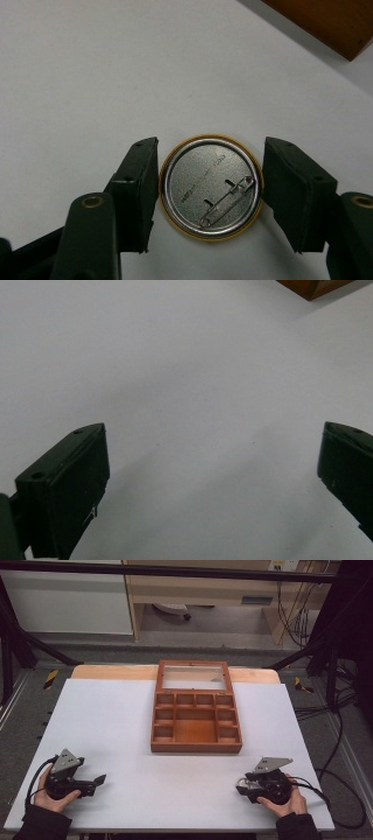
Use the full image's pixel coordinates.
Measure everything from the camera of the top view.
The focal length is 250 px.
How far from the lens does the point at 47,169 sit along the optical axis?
0.406 feet

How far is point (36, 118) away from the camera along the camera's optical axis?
13.5 centimetres

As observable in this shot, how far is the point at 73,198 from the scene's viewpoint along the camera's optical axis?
0.386 ft

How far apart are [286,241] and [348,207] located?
0.05 meters

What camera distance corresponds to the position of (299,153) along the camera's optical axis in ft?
0.27

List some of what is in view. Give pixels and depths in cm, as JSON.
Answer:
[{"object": "pin badge", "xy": [210, 185], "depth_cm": 9.1}]

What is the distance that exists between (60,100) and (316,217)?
0.13m

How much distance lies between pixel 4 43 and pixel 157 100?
108 mm

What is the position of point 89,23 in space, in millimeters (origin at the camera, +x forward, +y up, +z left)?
(159, 73, 61)

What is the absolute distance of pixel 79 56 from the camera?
14.9 cm

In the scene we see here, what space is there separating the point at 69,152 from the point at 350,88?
5.79 inches

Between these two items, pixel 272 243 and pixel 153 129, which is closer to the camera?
pixel 272 243

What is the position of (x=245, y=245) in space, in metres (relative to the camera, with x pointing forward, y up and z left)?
(0.105, -0.044, -0.025)

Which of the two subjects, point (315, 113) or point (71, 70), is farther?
point (71, 70)

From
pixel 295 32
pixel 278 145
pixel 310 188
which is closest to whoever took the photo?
pixel 310 188

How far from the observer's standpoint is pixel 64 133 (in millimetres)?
131

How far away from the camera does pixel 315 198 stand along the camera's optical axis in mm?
67

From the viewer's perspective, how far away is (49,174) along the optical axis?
12.3 centimetres
